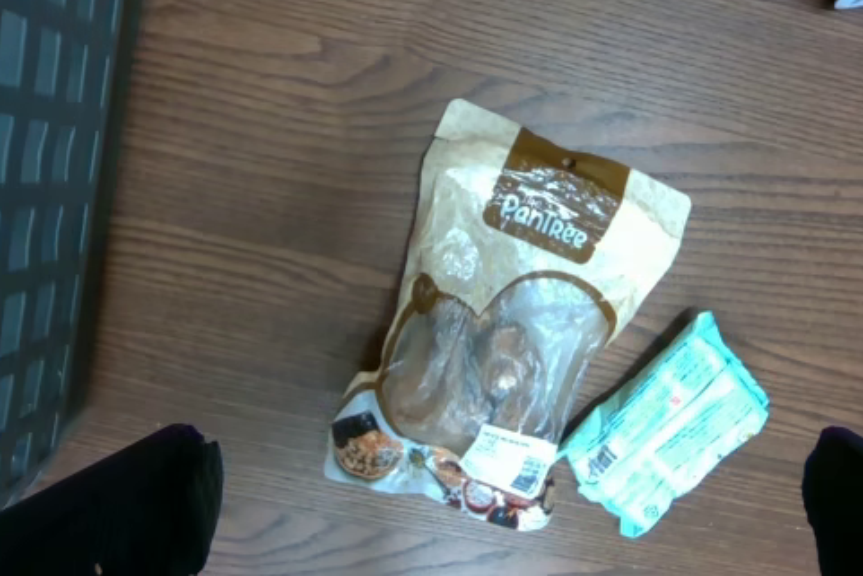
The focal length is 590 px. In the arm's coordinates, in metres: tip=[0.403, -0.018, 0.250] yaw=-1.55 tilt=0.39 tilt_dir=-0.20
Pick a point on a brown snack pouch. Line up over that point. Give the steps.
Brown snack pouch: at (548, 226)
Spot straight below the gripper: (453, 282)
Gap right in the image ~ 0.054 m
Gap up in the image ~ 0.031 m
Image right, in the arm's axes = (cos(yaw), sin(yaw)) = (cos(-1.55), sin(-1.55)) = (0.021, -1.000)
Image up, in the arm's axes = (-sin(yaw), cos(yaw)) = (1.000, 0.021)
Move = gap right * image right + gap up * image up = 0.054 * (0.021, -1.000) + 0.031 * (1.000, 0.021) = (0.032, -0.053) m
Target = tip + move = (0.403, -0.018) + (0.032, -0.053) = (0.435, -0.071) m
Distance to move = sqrt(0.032**2 + (-0.053)**2) = 0.062 m
Already lined up (within 0.02 m)? 0.062 >= 0.02, so no
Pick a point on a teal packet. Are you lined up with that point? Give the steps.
Teal packet: at (679, 417)
Spot straight below the gripper: (453, 282)
Gap right in the image ~ 0.132 m
Gap up in the image ~ -0.080 m
Image right, in the arm's axes = (cos(yaw), sin(yaw)) = (cos(-1.55), sin(-1.55)) = (0.021, -1.000)
Image up, in the arm's axes = (-sin(yaw), cos(yaw)) = (1.000, 0.021)
Move = gap right * image right + gap up * image up = 0.132 * (0.021, -1.000) + (-0.080) * (1.000, 0.021) = (-0.077, -0.134) m
Target = tip + move = (0.403, -0.018) + (-0.077, -0.134) = (0.326, -0.152) m
Distance to move = sqrt((-0.077)**2 + (-0.134)**2) = 0.155 m
Lined up (within 0.02 m)? 0.155 >= 0.02, so no
